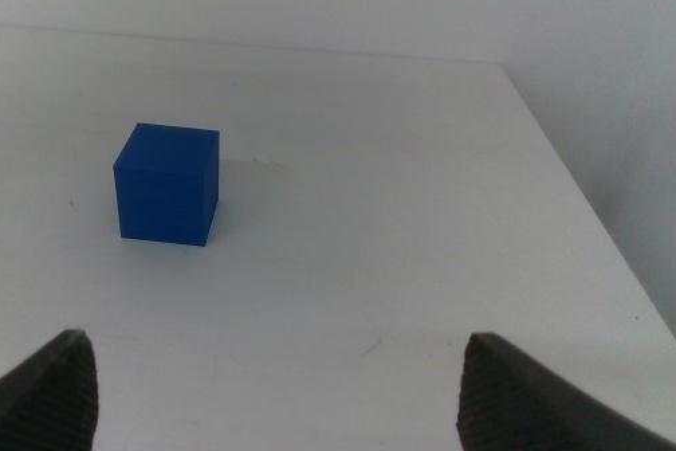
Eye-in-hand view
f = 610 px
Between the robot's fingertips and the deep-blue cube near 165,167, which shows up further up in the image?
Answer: In the image, the deep-blue cube near 165,167 appears further up.
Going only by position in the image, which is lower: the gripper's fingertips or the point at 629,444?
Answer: In the image, the point at 629,444 appears lower than the gripper's fingertips.
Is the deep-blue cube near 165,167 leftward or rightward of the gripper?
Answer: From what I can see, left.
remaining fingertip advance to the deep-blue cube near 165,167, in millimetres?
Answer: Estimated 227 millimetres.
